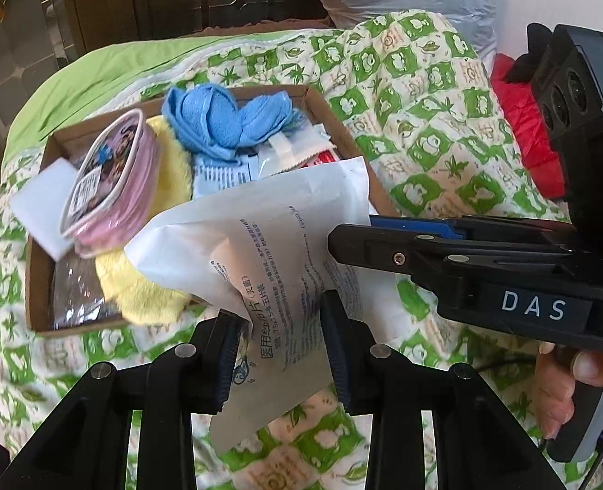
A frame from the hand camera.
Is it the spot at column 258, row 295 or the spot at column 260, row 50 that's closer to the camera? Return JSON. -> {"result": "spot at column 258, row 295"}
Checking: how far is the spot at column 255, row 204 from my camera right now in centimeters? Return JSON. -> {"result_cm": 11.1}
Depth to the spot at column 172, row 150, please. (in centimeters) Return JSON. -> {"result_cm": 18.7}
